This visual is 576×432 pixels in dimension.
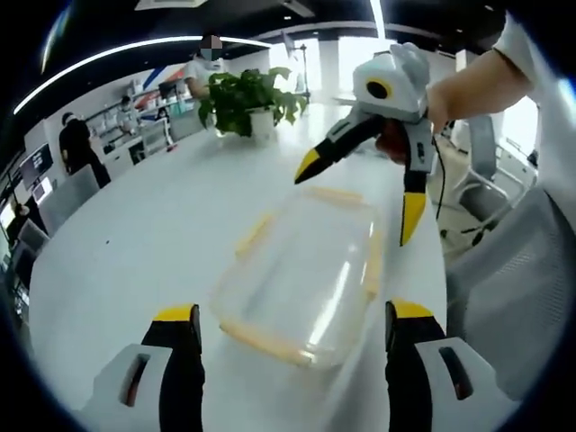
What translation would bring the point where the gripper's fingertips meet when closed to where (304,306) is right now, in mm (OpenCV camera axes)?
(14, 44, 60)

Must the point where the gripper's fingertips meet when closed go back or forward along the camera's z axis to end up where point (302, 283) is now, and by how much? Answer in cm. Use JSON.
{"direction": "forward", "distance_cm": 8.3}

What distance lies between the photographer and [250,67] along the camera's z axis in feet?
14.473

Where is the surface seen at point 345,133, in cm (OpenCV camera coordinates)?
(6.2, -9.9, 20.8)

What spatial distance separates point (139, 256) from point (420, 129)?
1.418 feet

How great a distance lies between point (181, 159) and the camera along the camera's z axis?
0.600 meters

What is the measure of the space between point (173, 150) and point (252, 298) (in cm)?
86.6

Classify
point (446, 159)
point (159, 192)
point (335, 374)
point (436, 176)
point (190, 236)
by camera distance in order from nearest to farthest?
1. point (335, 374)
2. point (190, 236)
3. point (159, 192)
4. point (436, 176)
5. point (446, 159)

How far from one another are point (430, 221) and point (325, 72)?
5520 millimetres

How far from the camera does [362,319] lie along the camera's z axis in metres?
0.166

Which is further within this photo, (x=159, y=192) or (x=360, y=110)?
(x=159, y=192)

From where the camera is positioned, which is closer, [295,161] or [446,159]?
[295,161]

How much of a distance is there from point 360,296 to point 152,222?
0.386 metres

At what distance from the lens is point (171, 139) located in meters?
2.250

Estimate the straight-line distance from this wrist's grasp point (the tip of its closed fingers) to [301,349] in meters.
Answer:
0.077

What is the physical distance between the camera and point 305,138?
0.642 meters

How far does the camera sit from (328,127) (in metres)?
0.765

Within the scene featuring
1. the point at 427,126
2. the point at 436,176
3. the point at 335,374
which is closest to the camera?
the point at 335,374

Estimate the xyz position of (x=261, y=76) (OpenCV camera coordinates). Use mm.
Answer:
(-106, -462, 505)

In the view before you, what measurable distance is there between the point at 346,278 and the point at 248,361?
5.51 inches

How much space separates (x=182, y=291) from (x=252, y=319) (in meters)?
0.101

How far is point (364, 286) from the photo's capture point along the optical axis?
19.6cm

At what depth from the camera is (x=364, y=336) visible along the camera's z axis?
0.494ft

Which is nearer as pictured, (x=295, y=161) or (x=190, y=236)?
(x=190, y=236)

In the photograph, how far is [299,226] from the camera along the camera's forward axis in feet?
0.924

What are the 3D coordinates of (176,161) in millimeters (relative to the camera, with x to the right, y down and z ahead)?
(-431, -203, 592)

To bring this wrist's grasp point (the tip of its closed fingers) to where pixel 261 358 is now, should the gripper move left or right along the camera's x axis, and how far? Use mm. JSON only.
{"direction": "left", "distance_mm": 27}
